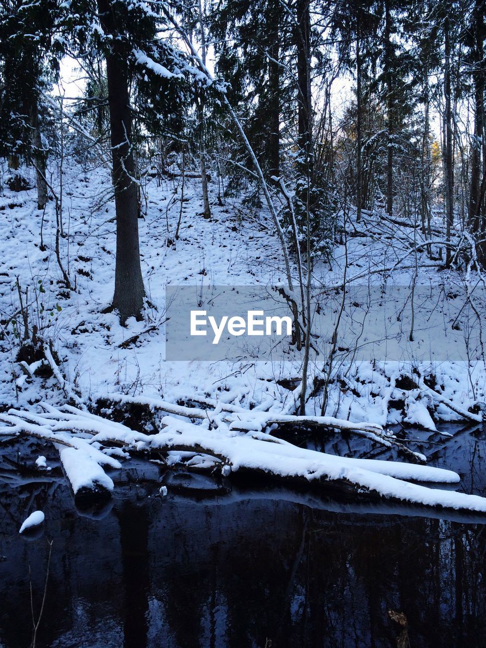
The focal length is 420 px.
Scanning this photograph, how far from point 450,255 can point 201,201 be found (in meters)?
10.1

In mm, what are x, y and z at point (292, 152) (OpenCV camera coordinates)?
(1424, -4934, 11981)

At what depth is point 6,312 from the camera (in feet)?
32.0

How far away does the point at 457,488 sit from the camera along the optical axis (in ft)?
17.2

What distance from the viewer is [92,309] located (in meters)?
10.4

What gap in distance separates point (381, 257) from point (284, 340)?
5747 millimetres

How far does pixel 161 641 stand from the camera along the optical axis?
3103 millimetres

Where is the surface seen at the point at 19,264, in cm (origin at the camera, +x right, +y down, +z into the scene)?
(-623, -166, 1159)

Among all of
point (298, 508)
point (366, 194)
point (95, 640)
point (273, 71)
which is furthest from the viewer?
point (366, 194)

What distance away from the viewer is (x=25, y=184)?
15.5 meters

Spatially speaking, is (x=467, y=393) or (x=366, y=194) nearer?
(x=467, y=393)

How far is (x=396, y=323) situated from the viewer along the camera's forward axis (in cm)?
1092

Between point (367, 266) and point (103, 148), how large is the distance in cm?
861

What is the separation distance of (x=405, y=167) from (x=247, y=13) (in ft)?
40.6

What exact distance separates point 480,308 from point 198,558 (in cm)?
1019

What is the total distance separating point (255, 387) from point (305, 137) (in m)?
4.91

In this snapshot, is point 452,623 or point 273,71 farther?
point 273,71

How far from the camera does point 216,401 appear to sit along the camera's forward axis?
7355 mm

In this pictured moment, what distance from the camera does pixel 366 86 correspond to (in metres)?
14.7

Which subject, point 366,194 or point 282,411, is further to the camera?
point 366,194

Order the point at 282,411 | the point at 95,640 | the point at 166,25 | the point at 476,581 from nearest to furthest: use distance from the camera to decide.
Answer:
the point at 95,640, the point at 476,581, the point at 282,411, the point at 166,25

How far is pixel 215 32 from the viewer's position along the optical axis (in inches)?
490

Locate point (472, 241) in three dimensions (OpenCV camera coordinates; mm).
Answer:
(5120, -1838, 9267)
